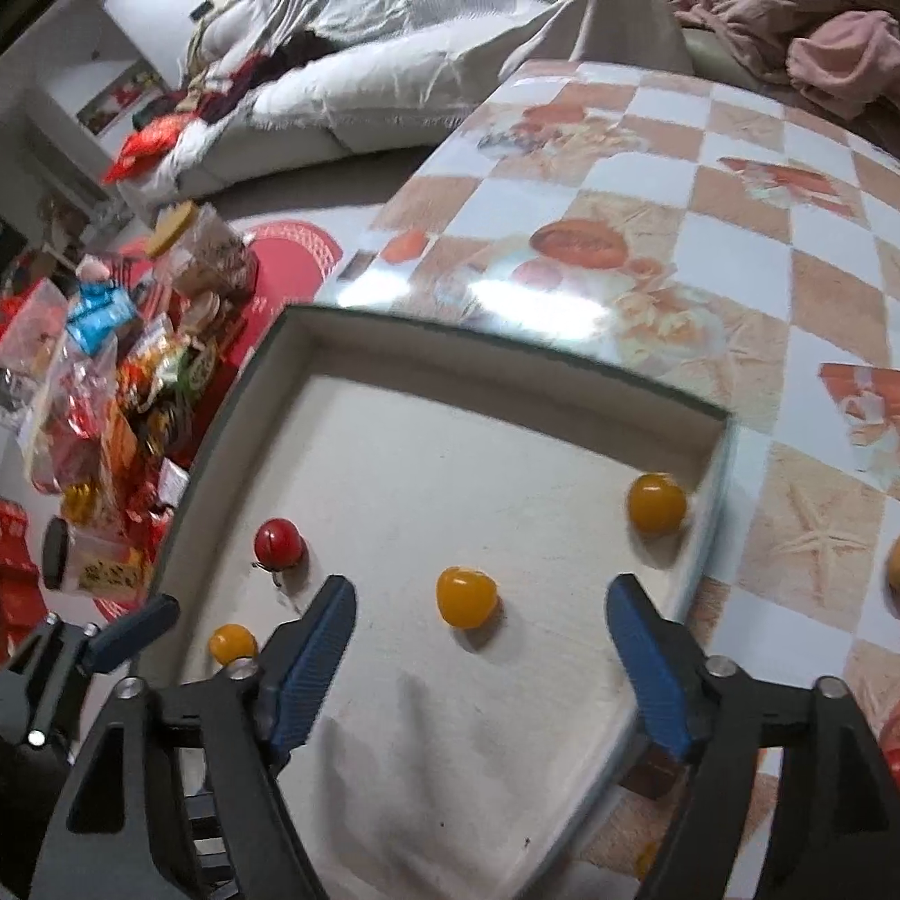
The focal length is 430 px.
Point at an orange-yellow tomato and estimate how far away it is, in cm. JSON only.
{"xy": [466, 597], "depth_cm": 14.0}
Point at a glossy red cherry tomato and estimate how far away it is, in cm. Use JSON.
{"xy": [277, 542], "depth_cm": 16.2}
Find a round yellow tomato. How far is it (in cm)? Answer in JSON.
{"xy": [657, 502], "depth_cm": 13.2}
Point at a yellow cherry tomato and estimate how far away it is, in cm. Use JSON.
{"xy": [232, 642], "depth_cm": 15.6}
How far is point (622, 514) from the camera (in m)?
0.15
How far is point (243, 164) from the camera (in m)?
1.17
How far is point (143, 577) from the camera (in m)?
0.44
